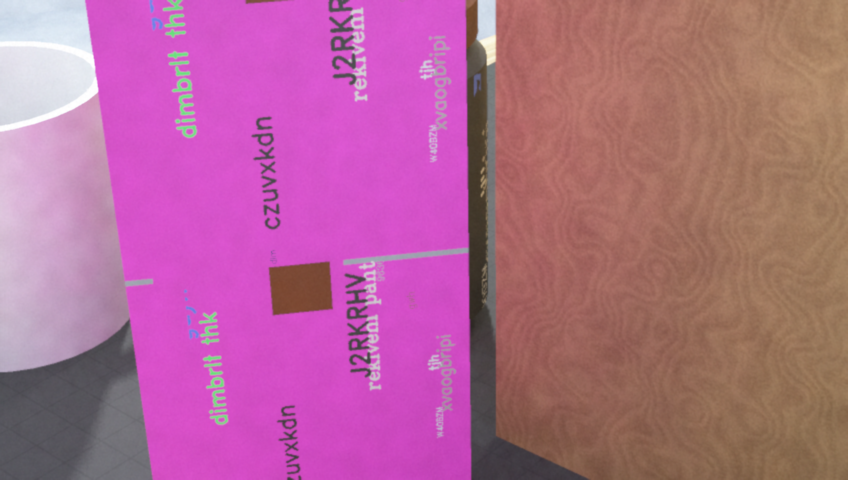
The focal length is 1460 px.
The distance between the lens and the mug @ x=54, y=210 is 40.7 cm.
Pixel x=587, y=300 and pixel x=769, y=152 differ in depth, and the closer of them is pixel x=769, y=152.
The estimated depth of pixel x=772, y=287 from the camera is 31.2 cm.
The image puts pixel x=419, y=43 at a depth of 25.9 cm.
